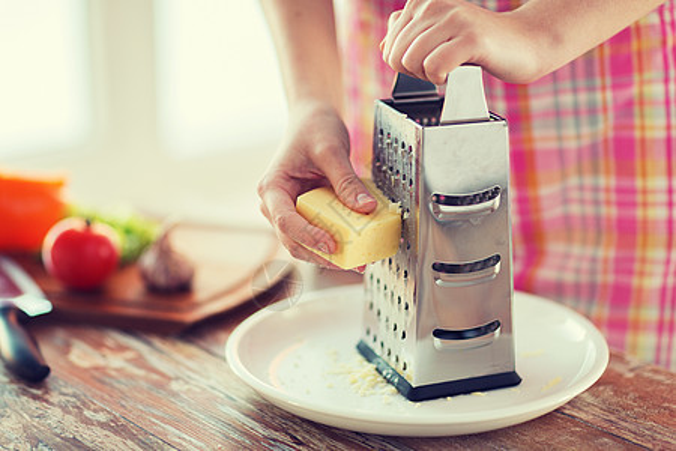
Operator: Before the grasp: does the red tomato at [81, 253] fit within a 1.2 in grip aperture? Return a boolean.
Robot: False
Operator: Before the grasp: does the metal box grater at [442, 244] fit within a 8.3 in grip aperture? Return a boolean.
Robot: True
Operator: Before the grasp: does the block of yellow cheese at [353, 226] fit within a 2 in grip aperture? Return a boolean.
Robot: False
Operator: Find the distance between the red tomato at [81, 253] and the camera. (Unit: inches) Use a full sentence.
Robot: By my estimate, the red tomato at [81, 253] is 43.9 in from the camera.
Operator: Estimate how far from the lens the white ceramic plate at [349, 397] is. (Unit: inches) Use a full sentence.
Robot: Relative to the camera, the white ceramic plate at [349, 397] sits at a depth of 36.1 in.
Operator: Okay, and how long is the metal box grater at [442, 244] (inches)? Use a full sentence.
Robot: Measured end to end, the metal box grater at [442, 244] is approximately 8.9 in.
